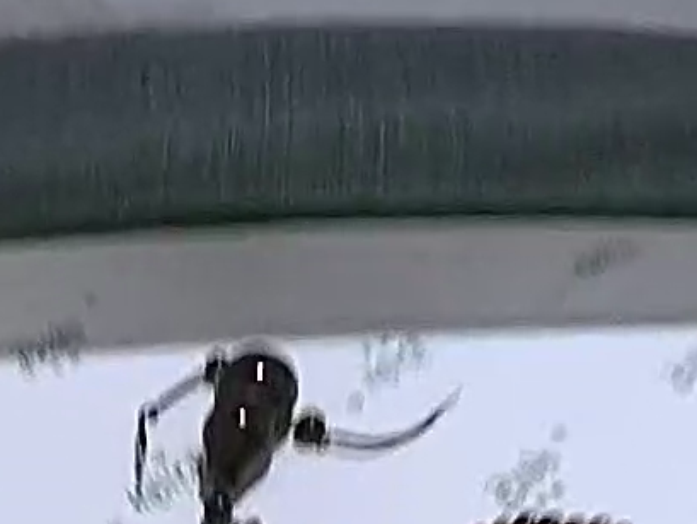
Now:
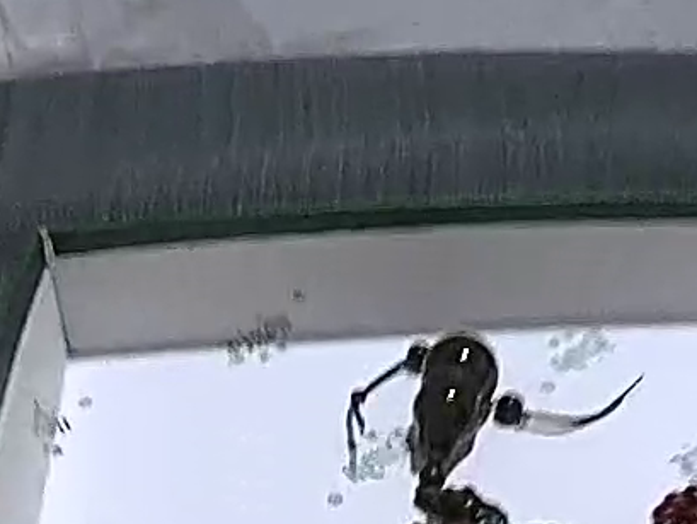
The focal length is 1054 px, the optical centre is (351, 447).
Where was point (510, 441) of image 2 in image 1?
[308, 465]
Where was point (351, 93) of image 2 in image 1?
[189, 68]
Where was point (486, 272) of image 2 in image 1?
[299, 274]
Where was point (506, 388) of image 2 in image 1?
[308, 406]
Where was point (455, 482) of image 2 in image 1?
[242, 515]
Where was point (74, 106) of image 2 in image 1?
out of view
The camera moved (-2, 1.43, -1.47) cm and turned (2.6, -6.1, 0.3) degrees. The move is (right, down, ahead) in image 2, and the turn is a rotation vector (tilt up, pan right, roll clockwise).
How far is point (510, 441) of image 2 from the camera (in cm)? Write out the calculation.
In image 1: (308, 465)
Lens distortion: small
Corrected for the turn = (308, 465) rotated by (-2.6, 6.1, -0.3) degrees = (421, 513)
Parallax in x = 421 − 510 = -89 px
Pixels from centre = 421 − 351 = 70 px
Depth = (focal length × move right − pixels from centre × move ahead) ÷ parallax = (1054 × (-2) − 70 × (-1.47)) ÷ (-89) = (-2108 − (-102.9)) ÷ (-89) = -2005.1 ÷ (-89) = 22.5 cm
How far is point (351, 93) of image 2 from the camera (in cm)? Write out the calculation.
In image 1: (189, 68)
Lens distortion: too large to triangulate
Depth by eye ≈ 37.7 cm
